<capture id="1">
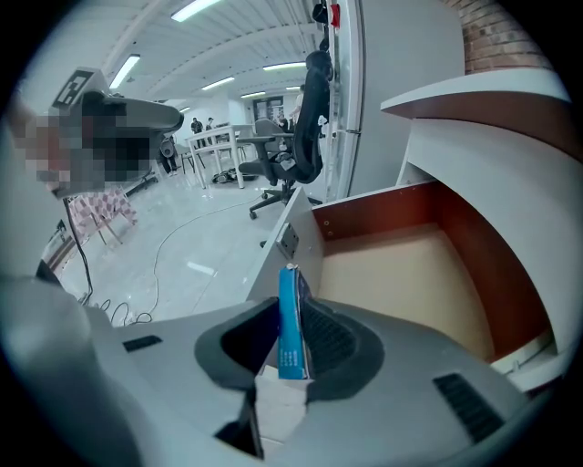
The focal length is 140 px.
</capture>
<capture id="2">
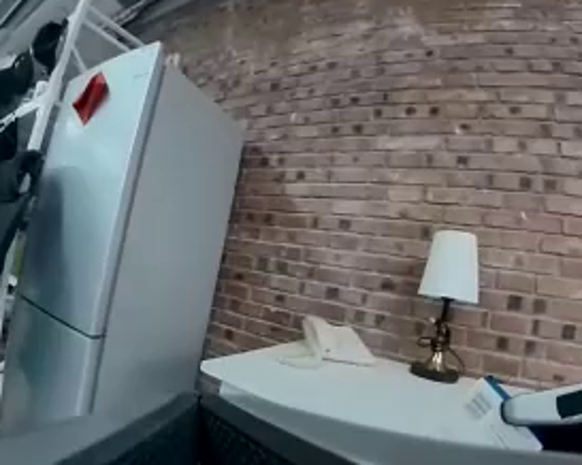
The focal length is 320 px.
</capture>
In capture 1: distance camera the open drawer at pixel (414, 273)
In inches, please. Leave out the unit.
7.3

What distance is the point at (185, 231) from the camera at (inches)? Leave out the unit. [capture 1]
42.2

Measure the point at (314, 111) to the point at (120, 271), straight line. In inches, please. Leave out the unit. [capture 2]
36.8

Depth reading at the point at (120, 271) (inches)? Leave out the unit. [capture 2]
28.9

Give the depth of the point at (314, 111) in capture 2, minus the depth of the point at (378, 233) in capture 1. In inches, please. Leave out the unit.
38.4

